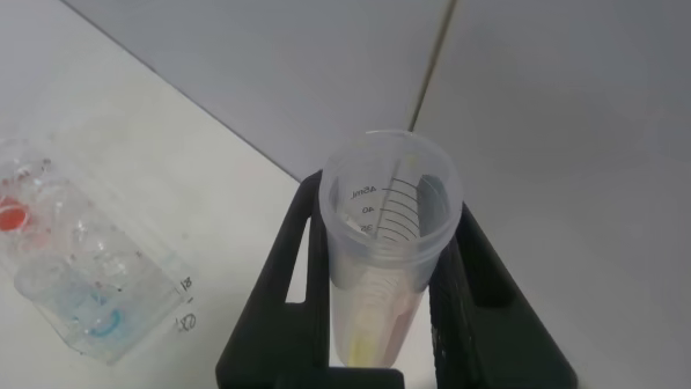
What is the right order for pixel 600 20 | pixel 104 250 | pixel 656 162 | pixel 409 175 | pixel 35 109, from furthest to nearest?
pixel 35 109, pixel 104 250, pixel 656 162, pixel 600 20, pixel 409 175

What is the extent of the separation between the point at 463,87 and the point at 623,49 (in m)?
0.08

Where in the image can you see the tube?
(384, 241)

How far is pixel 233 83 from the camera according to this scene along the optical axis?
42.0 centimetres

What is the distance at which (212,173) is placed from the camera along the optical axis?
0.46m

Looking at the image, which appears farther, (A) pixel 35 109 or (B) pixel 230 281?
(A) pixel 35 109

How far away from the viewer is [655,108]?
0.17 m

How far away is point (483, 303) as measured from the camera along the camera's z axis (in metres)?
0.08

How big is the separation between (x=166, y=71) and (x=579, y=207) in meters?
0.52

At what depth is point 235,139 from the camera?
0.49m

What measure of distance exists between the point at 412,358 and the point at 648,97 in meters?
0.28

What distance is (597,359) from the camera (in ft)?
0.99

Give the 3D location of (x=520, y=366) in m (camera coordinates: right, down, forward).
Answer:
(0.031, 0.030, 0.065)

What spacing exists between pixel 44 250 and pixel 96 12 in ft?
1.21

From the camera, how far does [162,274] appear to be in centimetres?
38.0

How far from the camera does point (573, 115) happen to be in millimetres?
195

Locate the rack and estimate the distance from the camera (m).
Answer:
(71, 269), 0.375 m

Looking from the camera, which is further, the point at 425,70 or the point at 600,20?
the point at 425,70

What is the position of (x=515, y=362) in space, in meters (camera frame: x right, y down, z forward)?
(0.030, 0.030, 0.066)
